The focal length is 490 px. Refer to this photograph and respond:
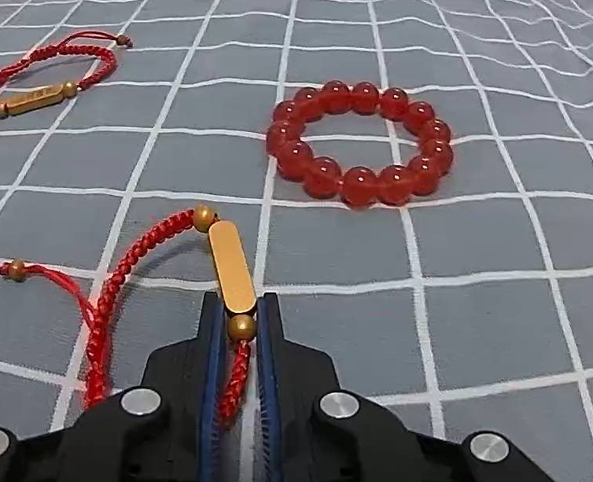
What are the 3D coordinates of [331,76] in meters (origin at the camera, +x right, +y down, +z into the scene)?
(0.018, -0.078, 0.223)

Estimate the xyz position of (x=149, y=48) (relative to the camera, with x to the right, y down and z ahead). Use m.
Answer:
(-0.078, -0.104, 0.238)

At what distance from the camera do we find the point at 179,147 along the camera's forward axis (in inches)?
7.27

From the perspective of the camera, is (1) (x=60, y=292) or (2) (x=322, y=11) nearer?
(1) (x=60, y=292)

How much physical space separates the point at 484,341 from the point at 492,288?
2.0cm

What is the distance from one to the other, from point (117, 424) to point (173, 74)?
191 mm

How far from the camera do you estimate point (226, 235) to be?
5.44 inches

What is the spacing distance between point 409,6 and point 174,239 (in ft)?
0.77

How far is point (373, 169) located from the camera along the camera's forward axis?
18.3 cm

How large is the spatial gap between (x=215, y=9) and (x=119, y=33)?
6.2 centimetres

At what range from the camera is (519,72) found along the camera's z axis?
24.0cm

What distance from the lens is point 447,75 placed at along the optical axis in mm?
230

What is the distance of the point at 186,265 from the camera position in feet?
0.49

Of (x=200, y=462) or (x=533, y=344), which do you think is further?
(x=533, y=344)

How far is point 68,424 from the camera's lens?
0.11 metres

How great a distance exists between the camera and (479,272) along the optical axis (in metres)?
0.15

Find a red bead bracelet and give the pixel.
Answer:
(361, 141)

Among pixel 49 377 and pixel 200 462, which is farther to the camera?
pixel 49 377
